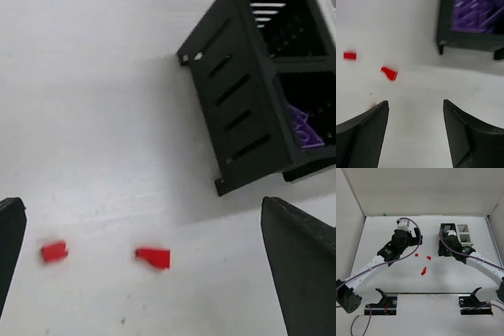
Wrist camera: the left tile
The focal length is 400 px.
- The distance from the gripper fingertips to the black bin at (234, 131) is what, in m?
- about 0.283 metres
